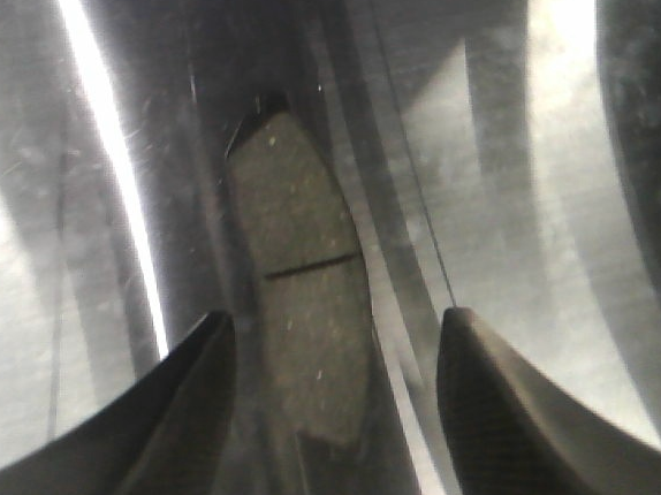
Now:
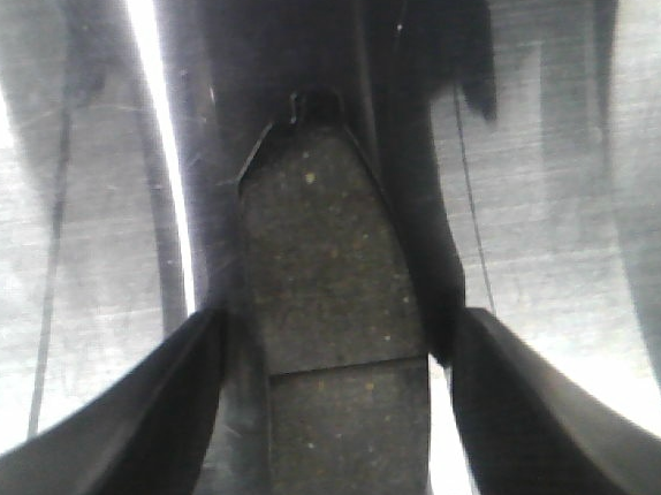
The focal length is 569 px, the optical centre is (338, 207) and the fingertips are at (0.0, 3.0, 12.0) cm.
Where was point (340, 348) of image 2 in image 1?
[303, 253]
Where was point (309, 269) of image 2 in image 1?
[277, 201]
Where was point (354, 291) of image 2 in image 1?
[308, 213]
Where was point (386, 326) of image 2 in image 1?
[331, 234]
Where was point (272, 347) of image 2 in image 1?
[257, 256]
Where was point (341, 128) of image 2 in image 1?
[289, 110]
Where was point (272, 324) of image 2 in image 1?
[256, 240]
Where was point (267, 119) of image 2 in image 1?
[242, 113]
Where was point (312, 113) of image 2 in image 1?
[270, 105]
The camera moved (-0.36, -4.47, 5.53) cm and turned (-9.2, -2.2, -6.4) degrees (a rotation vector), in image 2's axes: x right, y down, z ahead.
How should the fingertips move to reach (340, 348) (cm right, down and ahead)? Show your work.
In image 1: (303, 253)
Lens distortion: small
Corrected for the turn = (303, 253) rotated by (9.2, 2.2, 6.4) degrees = (325, 159)
Parallax in y = 159 - 348 = -189 px
Pixels from centre = 159 - 207 = -48 px
Depth = (focal length * move down - pixels from centre * move ahead) / parallax = (569 * (-4.47) - (-48) * 5.53) / (-189) = (-2543.43 - (-265.44)) / (-189) = -2277.99 / (-189) = 12.1 cm
Right of the camera = (x - centre x) * depth / focal length = (340 - 338) * 12.1 / 569 = 0.0 cm
Down from the camera = (y - centre y) * depth / focal length = (348 - 207) * 12.1 / 569 = 3.0 cm
Offset = (right, down, depth) - fingertips = (0.0, 3.0, 12.1) - (0.0, 3.0, 12.0) = (0.0, 0.0, 0.1) cm
If I closed now, would that point be between the fingertips? yes
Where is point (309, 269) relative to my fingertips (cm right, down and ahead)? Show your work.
In image 1: (277, 201)
Lens distortion: small
Corrected for the turn = (277, 201) rotated by (9.2, 2.2, 6.4) degrees = (304, 103)
Parallax in y = 103 - 269 = -166 px
Pixels from centre = 103 - 207 = -104 px
Depth = (focal length * move down - pixels from centre * move ahead) / parallax = (569 * (-4.47) - (-104) * 5.53) / (-166) = (-2543.43 - (-575.12)) / (-166) = -1968.31 / (-166) = 11.9 cm
Right of the camera = (x - centre x) * depth / focal length = (309 - 338) * 11.9 / 569 = -0.6 cm
Down from the camera = (y - centre y) * depth / focal length = (269 - 207) * 11.9 / 569 = 1.3 cm
Offset = (right, down, depth) - fingertips = (-0.6, 1.3, 11.9) - (0.0, 3.0, 12.0) = (-0.6, -1.7, -0.1) cm
If I closed now, would that point be between the fingertips? maybe
